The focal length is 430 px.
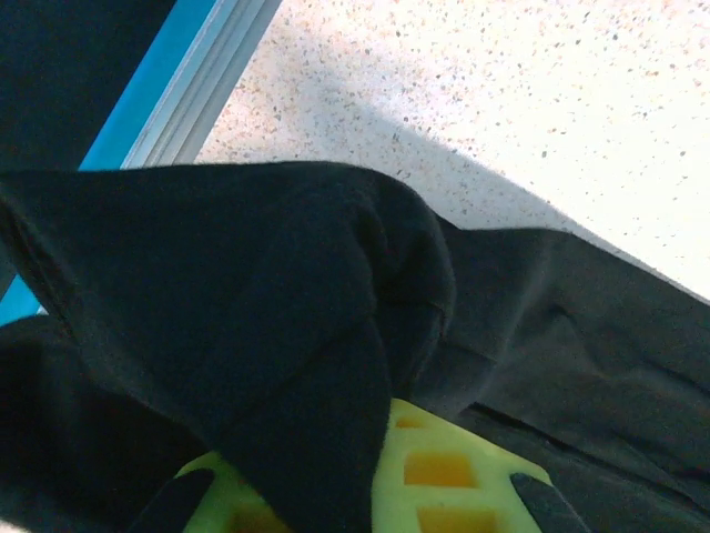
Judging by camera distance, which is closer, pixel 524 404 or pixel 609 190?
pixel 524 404

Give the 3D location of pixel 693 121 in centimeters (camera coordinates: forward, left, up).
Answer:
(29.8, -23.6, 10.1)

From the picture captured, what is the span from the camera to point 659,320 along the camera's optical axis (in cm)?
27.7

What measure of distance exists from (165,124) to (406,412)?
11.86 inches

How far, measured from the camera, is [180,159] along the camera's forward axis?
30.6 cm

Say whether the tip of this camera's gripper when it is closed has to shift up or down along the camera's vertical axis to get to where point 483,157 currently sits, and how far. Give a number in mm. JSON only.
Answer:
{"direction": "up", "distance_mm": 109}

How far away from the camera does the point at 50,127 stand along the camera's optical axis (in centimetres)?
28.2

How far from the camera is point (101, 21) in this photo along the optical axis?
0.281 meters

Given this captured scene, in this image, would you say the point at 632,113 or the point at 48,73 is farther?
the point at 632,113

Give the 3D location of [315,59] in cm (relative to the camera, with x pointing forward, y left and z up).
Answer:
(31.2, 2.9, 15.0)

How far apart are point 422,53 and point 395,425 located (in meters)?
0.298

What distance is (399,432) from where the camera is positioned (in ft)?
0.245

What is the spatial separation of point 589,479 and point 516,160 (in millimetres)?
206

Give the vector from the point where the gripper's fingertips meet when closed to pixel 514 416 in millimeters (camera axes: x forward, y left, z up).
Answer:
(170, -96, -58)

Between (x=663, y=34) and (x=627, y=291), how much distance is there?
0.622 ft

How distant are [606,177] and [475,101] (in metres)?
0.104

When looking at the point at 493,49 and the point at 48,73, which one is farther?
the point at 493,49

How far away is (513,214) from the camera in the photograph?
0.292m

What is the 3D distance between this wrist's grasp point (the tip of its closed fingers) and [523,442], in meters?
0.207

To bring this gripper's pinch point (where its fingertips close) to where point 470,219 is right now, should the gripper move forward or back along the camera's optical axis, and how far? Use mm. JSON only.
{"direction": "forward", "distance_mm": 199}

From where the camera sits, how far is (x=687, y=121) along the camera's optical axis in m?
0.298

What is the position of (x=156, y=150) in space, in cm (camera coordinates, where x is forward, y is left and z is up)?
(30.8, 14.2, 8.3)

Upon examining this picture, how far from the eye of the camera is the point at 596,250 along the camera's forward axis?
28.5 centimetres

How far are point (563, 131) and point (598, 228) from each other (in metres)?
0.072

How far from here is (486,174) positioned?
0.297 metres
